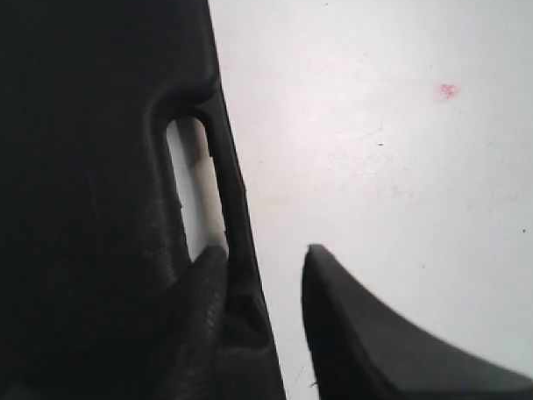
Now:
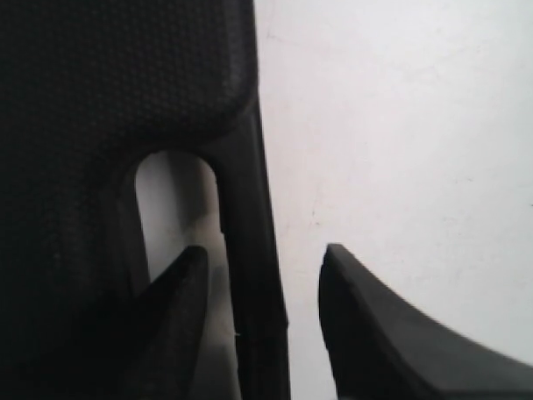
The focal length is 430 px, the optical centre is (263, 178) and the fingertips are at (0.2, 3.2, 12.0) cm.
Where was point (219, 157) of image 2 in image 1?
[208, 112]
